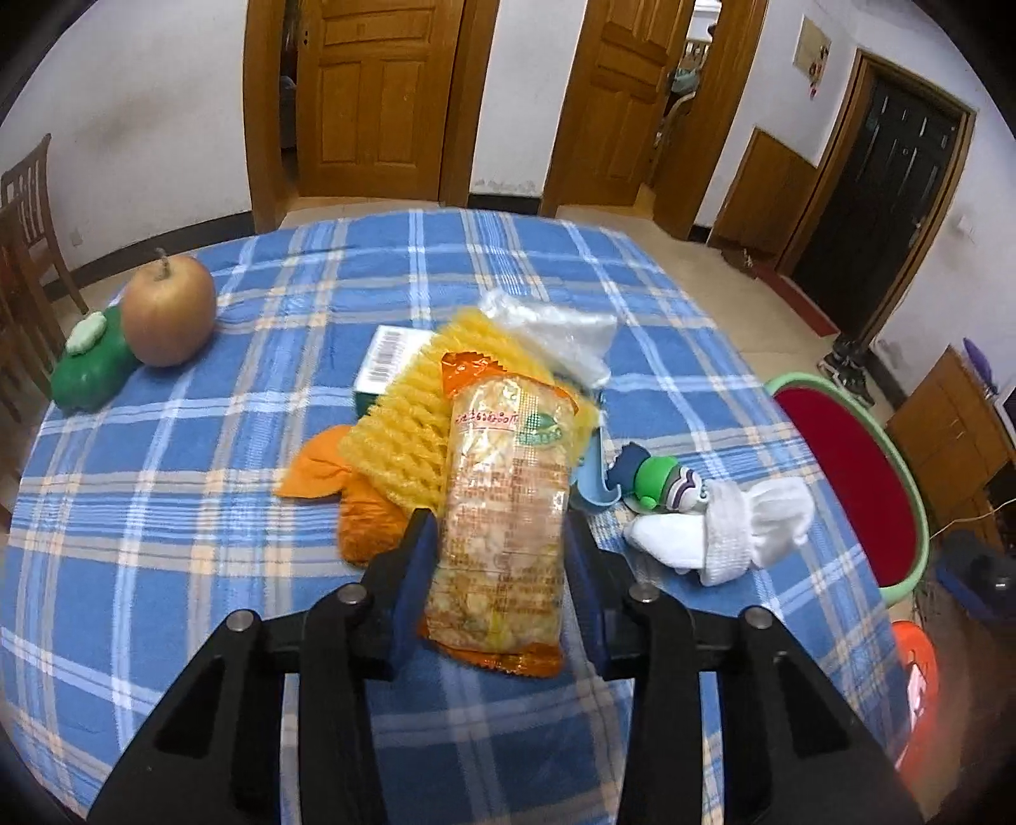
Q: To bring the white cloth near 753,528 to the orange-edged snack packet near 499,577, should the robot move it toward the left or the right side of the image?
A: Left
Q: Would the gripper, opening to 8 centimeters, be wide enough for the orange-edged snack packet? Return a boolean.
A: True
